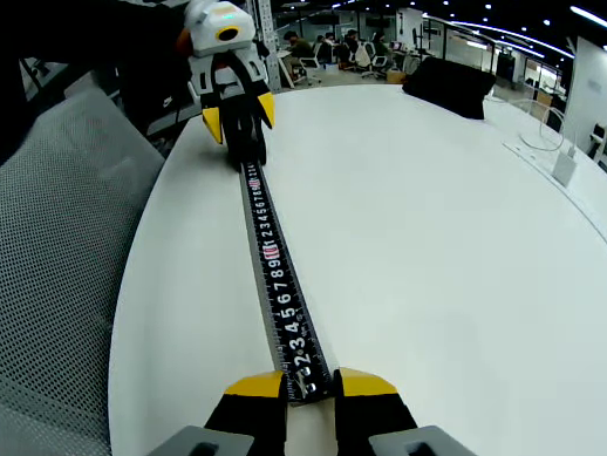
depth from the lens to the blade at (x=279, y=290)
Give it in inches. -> The camera is 6.1 in from the blade at (x=279, y=290).
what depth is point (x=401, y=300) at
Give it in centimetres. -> It's about 14.6 cm away.
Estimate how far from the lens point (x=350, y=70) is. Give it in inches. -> About 160.9 in from the camera.
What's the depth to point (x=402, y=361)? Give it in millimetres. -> 117 mm or so.
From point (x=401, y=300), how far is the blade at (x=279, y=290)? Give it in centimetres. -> 7.9 cm or so.
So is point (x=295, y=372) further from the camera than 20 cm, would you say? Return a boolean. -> False
